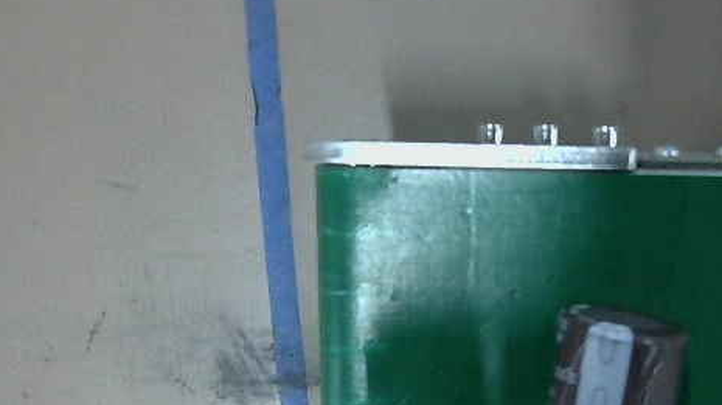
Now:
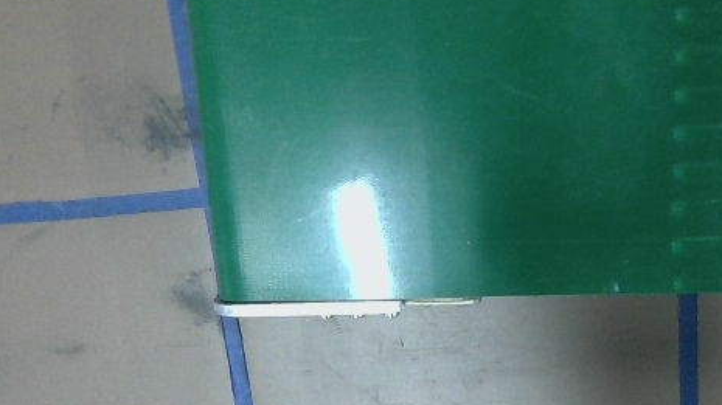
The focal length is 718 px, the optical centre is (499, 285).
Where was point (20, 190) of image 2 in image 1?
out of view
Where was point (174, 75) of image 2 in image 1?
[263, 302]
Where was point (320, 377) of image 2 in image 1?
out of view
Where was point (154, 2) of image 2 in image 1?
[243, 205]
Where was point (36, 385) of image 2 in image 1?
out of view
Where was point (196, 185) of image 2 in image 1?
out of view
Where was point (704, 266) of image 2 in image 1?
out of view
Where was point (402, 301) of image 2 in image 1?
out of view
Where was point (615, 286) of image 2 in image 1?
out of view
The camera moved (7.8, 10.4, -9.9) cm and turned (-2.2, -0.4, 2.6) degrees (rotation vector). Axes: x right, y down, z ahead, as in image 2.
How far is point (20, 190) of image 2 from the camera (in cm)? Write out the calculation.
Match in image 1: out of view, so can't triangulate
Estimated depth ≈ 36.9 cm
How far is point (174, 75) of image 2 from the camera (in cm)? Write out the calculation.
Match in image 1: (263, 302)
Lens distortion: small
With the camera's turn undone = (263, 302) rotated by (2.2, 0.4, -2.6) degrees = (269, 285)
Shift in y = 285 - 75 = 210 px
Pixels from centre = 285 - 285 = 0 px
Depth = (focal length · move down - pixels from centre · move ahead) / shift = (718 · 10.4 - 0 · (-9.9)) / 210 = (7467.2 - 0) / 210 = 7467.2 / 210 = 35.6 cm
